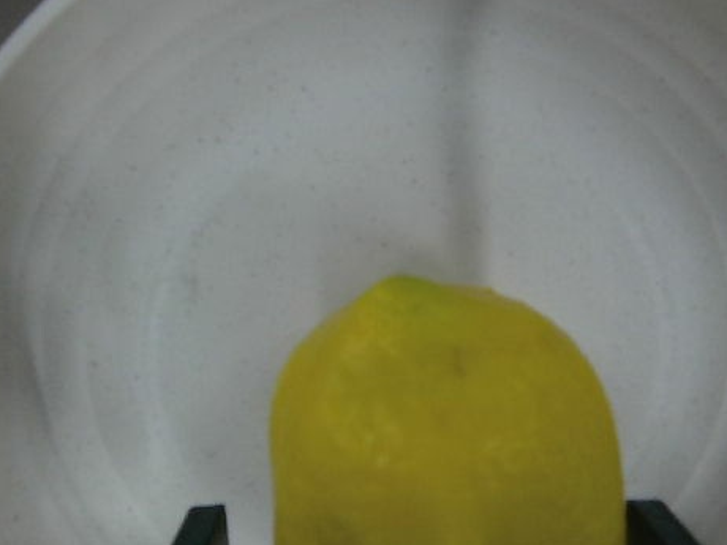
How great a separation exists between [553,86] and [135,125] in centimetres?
8.3

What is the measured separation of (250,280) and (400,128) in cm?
4.5

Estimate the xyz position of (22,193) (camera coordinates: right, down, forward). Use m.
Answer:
(-0.065, -0.015, 0.141)

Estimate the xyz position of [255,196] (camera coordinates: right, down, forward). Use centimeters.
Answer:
(-2.2, -1.6, 15.3)

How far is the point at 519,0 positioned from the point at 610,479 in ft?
0.289

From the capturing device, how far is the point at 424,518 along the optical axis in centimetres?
10.3

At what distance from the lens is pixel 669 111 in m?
0.146

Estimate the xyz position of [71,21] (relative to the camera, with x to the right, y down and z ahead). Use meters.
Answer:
(-0.049, -0.042, 0.123)

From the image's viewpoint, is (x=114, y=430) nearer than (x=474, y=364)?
No

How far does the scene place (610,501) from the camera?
11.3 cm

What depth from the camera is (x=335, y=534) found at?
0.353 ft

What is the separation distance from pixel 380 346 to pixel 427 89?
0.204ft

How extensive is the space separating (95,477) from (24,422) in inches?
0.81

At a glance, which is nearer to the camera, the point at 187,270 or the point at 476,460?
the point at 476,460

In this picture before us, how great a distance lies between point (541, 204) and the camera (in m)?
0.155

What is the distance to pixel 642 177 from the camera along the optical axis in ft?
0.498

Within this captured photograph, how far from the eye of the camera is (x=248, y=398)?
0.166 metres

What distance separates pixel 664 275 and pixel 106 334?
12.1 centimetres

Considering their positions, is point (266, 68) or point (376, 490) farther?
point (266, 68)

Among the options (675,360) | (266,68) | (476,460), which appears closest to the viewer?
(476,460)

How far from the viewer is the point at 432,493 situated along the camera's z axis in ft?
0.339

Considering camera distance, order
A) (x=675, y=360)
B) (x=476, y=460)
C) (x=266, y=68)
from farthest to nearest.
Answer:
1. (x=675, y=360)
2. (x=266, y=68)
3. (x=476, y=460)

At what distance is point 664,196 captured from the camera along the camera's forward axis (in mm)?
153
